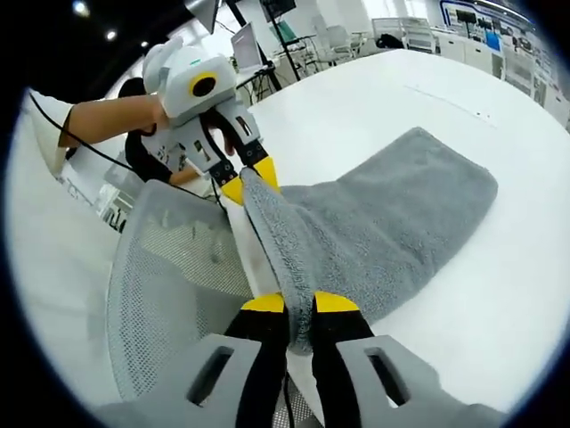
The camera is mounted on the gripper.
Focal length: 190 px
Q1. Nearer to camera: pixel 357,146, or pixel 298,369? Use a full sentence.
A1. Checking pixel 357,146 against pixel 298,369, the one with less depth is pixel 298,369.

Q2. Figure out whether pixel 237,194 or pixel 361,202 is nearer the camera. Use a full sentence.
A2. Between pixel 361,202 and pixel 237,194, the one closer to the camera is pixel 237,194.

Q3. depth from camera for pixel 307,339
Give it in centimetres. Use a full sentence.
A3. In camera coordinates, pixel 307,339 has a depth of 9.1 cm.

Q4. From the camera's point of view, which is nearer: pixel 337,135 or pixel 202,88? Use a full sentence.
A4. For pixel 337,135 versus pixel 202,88, closer to the camera is pixel 202,88.

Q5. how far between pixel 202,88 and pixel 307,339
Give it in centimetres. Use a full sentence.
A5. The 3D distance between pixel 202,88 and pixel 307,339 comes to 19.9 cm.

